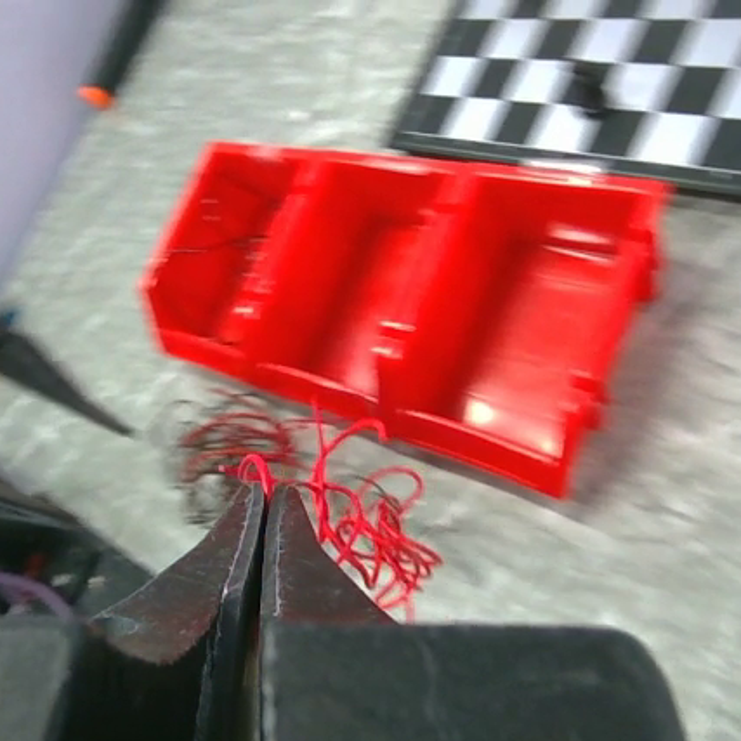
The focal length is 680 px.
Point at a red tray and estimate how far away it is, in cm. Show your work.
Pixel: (452, 302)
Edges: (351, 416), (443, 162)
Apparent size = sqrt((443 - 351)^2 + (416 - 162)^2) = 270 px
Physical size: about 17.9 cm
Distance = focal length * physical size / apparent size = 680 * 17.9 / 270 = 45.1 cm
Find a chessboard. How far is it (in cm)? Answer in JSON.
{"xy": [707, 96], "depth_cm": 42.9}
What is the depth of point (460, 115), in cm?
52.3
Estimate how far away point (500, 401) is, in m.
0.459
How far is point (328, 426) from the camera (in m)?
0.524
